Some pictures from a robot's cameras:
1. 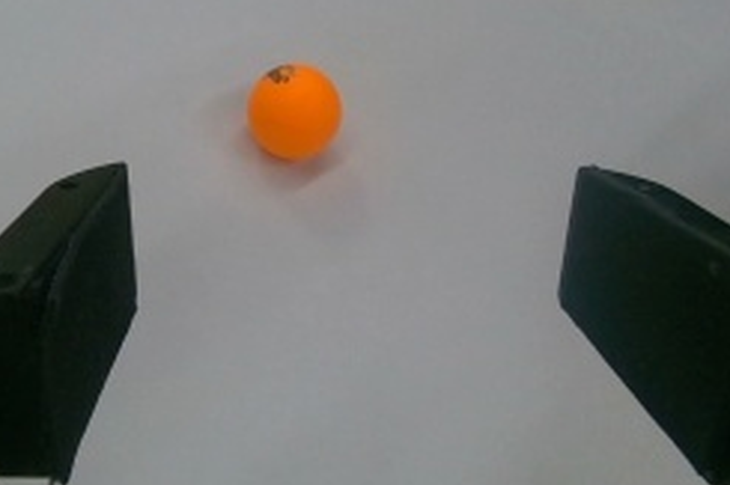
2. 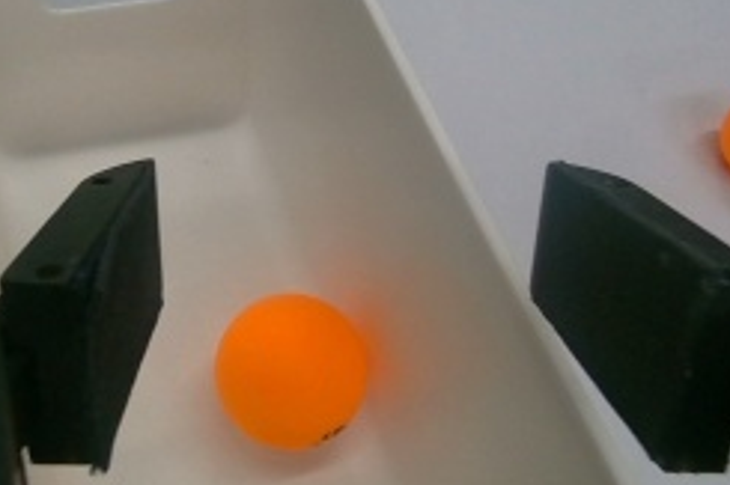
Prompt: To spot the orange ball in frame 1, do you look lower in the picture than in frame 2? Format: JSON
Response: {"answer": "no"}

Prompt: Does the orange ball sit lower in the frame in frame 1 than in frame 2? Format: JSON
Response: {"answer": "no"}

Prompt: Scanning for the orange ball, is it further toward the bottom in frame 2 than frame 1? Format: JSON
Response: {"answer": "yes"}

